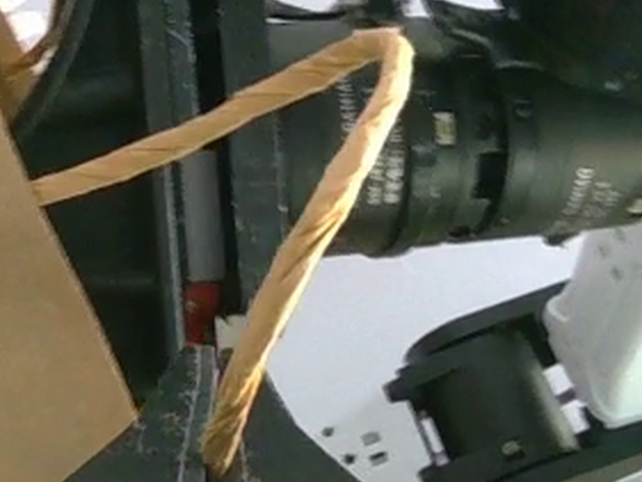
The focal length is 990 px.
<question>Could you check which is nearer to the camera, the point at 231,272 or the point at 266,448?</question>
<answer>point at 266,448</answer>
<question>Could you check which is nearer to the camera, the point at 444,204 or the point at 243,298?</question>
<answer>point at 243,298</answer>
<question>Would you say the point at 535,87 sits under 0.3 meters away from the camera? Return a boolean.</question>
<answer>True</answer>
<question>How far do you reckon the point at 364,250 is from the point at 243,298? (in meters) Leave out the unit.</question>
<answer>0.050</answer>
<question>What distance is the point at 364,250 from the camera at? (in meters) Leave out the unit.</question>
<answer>0.237</answer>
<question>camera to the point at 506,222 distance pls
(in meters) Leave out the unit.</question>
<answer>0.239</answer>
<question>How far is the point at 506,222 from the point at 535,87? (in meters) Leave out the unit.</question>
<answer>0.033</answer>
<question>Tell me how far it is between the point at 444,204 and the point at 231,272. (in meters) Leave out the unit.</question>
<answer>0.057</answer>
